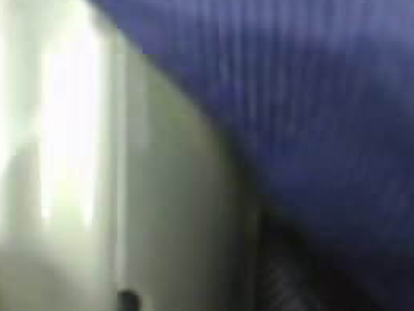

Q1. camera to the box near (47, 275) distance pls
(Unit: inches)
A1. around 3.5 inches

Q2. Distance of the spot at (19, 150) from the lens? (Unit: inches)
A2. around 3.4 inches

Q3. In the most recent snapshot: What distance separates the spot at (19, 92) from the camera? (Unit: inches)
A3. around 3.4 inches

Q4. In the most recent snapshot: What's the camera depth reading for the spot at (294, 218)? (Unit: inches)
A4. around 3.8 inches

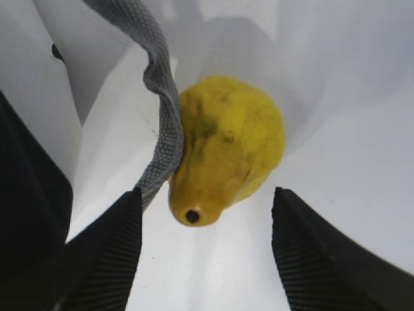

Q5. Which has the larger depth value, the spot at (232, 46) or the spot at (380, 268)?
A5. the spot at (232, 46)

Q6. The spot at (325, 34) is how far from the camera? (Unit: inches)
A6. around 8.0 inches

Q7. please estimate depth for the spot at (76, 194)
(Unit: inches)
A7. around 9.6 inches

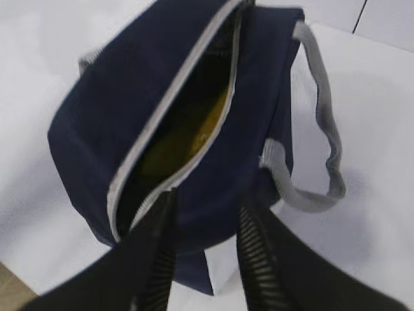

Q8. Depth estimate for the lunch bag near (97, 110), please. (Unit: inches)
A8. around 7.9 inches

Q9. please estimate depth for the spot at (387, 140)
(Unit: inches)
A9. around 16.3 inches

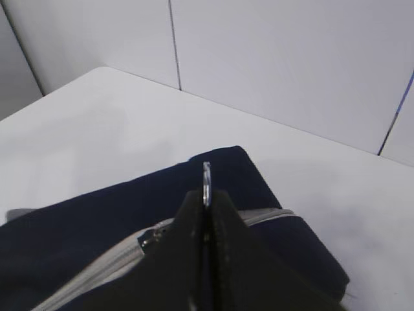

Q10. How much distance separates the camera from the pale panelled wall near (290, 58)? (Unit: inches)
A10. around 19.9 inches

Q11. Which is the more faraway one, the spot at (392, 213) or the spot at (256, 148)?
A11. the spot at (256, 148)

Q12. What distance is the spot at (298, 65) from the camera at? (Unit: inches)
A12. around 19.9 inches

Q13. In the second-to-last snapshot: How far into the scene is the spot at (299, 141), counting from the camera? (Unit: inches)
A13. around 16.5 inches

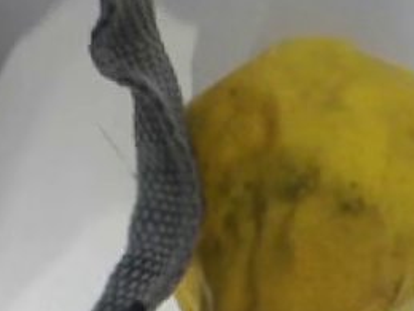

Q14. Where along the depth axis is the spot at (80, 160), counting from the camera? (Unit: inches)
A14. around 8.3 inches

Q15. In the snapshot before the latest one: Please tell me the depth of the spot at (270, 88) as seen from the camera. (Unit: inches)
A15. around 22.1 inches

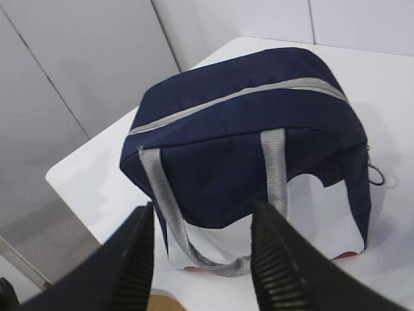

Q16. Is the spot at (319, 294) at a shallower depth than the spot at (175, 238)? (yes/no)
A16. yes

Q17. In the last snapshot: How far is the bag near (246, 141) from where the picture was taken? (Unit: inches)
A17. around 11.8 inches

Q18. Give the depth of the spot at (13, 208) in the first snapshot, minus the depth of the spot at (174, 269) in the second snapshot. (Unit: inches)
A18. -6.3 inches

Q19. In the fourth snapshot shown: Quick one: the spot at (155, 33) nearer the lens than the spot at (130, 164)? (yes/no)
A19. no

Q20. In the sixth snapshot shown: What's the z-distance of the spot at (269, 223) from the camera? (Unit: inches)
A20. around 3.9 inches

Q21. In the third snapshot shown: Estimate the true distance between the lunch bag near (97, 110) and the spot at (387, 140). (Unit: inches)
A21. around 14.6 inches

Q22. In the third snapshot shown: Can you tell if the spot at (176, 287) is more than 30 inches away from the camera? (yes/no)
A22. no

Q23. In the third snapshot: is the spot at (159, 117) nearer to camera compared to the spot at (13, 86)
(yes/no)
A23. yes

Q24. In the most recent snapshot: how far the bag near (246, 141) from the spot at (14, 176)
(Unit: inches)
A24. around 43.6 inches

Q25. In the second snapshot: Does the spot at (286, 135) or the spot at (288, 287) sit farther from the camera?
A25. the spot at (286, 135)

